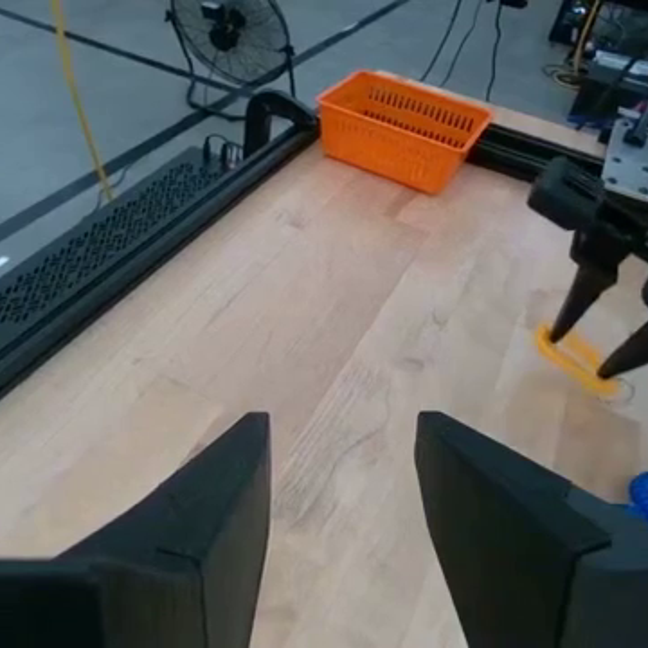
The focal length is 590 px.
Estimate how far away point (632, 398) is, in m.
0.397
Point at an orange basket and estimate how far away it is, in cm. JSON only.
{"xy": [413, 114], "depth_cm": 62.2}
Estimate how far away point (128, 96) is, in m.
2.589
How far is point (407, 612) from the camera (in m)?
0.276
